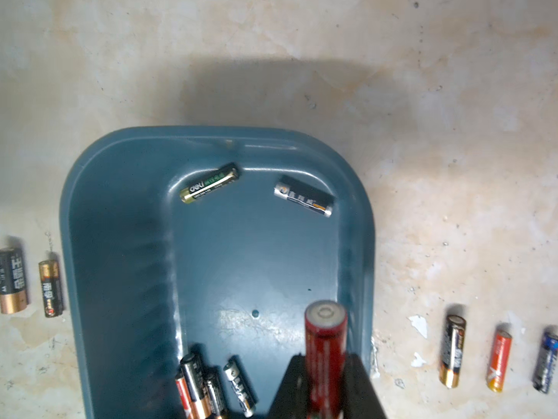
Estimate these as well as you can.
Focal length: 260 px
Operator: fingertips to the orange battery @ (x=502, y=341), forward component along the tool axis only, in cm? Tell me briefly.
Robot: About 7.4 cm.
Operator: The red battery @ (x=325, y=316): how do the jaws need to move on all three axes to get there, in cm? Reply in plain English.
Robot: About 0.1 cm to the left, 3.0 cm up and 0.4 cm back.
Operator: how much to nudge the hand left or right for the orange battery @ (x=502, y=341)
Use cm. Tell me briefly.
Robot: Best guess: 13.4 cm to the right.
